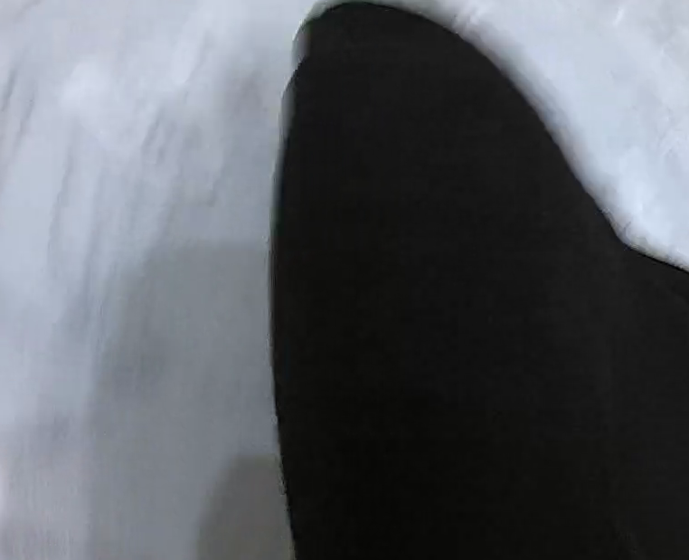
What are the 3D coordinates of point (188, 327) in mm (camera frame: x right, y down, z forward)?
(-42, 11, 144)

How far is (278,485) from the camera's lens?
137mm

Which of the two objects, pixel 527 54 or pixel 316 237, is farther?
pixel 527 54

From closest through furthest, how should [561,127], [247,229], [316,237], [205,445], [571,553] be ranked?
[571,553]
[316,237]
[205,445]
[247,229]
[561,127]

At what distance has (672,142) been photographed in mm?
383

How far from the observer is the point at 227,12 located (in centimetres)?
19.9

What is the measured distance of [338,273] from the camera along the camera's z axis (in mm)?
106

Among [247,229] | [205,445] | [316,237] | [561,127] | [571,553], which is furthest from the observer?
[561,127]

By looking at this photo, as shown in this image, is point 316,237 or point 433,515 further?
point 316,237

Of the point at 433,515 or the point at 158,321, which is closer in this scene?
the point at 433,515

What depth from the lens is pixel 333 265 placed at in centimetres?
10.7

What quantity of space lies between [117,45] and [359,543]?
0.170 meters

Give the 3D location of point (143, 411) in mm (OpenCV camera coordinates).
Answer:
(-50, 29, 129)

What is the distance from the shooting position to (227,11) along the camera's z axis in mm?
199

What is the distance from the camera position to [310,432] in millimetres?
93

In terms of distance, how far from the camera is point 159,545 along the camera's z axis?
0.379 feet

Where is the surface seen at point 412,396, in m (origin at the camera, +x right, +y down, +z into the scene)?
(0.012, 0.020, 0.094)

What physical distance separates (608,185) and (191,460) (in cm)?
27.3

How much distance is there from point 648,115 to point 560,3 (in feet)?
0.370

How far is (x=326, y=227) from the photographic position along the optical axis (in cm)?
11.1

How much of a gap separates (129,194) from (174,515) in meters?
0.086

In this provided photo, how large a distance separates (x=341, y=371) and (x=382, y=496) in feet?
0.074

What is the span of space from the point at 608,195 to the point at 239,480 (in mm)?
257
